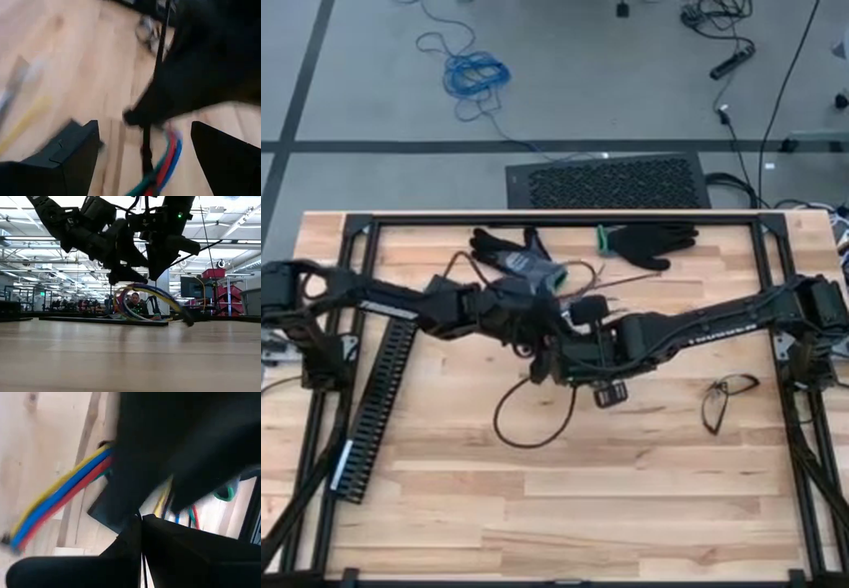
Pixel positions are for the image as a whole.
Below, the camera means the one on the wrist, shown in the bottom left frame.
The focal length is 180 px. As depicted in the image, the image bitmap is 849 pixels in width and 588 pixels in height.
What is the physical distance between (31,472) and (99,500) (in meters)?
0.077

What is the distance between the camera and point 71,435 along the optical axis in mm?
178

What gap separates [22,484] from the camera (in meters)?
0.164

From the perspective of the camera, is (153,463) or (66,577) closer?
(66,577)

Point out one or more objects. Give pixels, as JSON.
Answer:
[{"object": "cables", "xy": [58, 505]}]

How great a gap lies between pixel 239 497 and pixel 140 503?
339 mm

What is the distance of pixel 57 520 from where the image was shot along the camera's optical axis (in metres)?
0.186

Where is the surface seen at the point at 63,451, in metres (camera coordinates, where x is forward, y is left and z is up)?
(0.177, 0.069, 0.039)

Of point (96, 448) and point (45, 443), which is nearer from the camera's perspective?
point (45, 443)

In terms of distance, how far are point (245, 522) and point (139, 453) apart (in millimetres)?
389

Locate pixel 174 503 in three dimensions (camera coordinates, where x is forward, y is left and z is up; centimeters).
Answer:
(12.4, -3.1, -1.0)

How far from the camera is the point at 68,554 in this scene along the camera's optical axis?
198 mm

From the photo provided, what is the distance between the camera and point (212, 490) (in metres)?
0.110

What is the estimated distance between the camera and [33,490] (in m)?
0.169

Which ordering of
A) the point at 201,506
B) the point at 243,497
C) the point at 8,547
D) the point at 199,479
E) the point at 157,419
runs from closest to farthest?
the point at 157,419 → the point at 199,479 → the point at 8,547 → the point at 201,506 → the point at 243,497

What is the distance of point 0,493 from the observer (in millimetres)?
156

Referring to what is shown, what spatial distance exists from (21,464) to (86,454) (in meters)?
0.063

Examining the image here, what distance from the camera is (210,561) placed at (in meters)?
0.038
